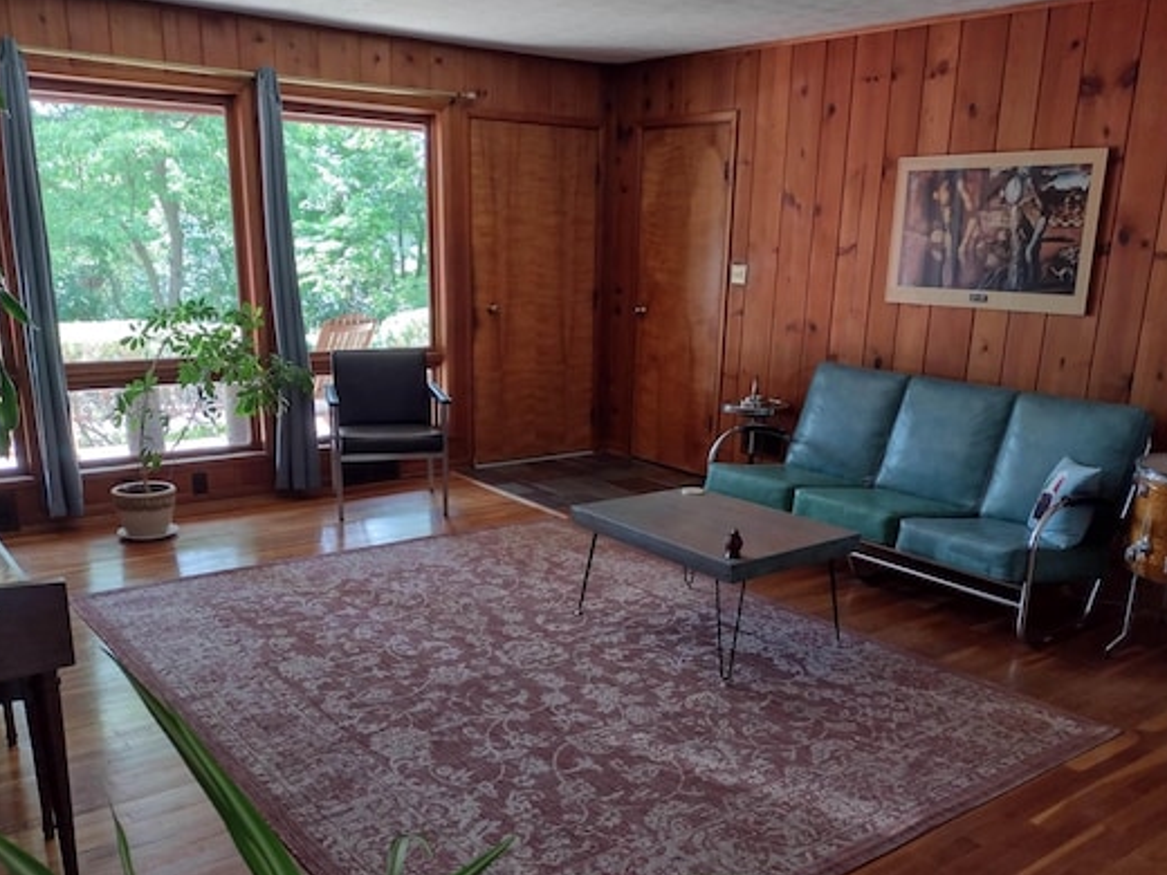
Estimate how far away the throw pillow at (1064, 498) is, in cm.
377.3
